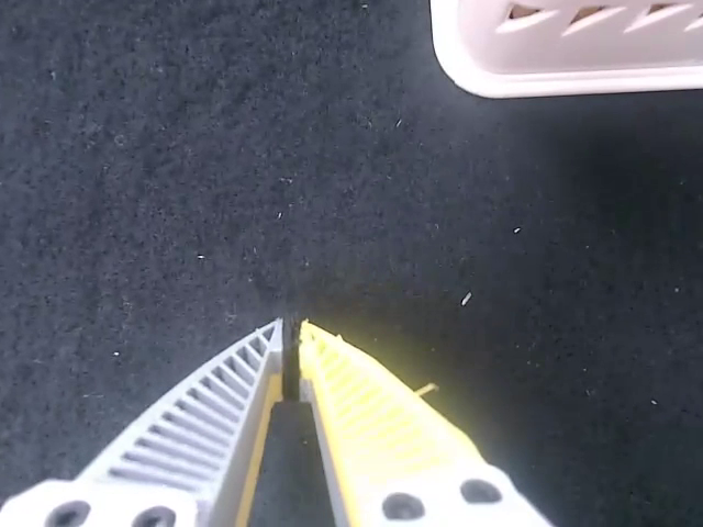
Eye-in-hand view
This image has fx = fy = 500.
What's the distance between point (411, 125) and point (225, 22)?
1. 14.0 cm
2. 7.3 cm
2
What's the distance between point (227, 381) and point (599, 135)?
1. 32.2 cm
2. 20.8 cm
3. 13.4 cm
3
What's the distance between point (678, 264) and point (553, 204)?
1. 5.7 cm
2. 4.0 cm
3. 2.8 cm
2
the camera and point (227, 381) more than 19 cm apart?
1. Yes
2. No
2
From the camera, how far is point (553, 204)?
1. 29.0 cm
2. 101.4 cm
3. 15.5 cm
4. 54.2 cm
3
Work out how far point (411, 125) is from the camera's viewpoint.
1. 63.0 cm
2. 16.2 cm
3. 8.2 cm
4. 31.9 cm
2
